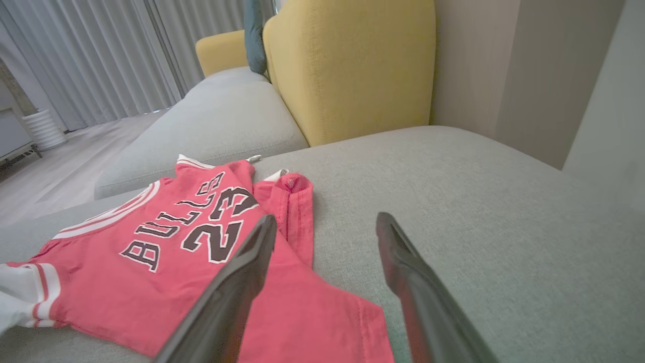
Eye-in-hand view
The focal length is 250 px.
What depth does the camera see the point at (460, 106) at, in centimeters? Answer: about 54.8 cm
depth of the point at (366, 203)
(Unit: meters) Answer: about 0.287 m
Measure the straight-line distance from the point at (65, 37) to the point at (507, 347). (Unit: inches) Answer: about 174.6 in
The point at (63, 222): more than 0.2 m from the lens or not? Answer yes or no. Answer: yes
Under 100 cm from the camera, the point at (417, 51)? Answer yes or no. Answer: yes
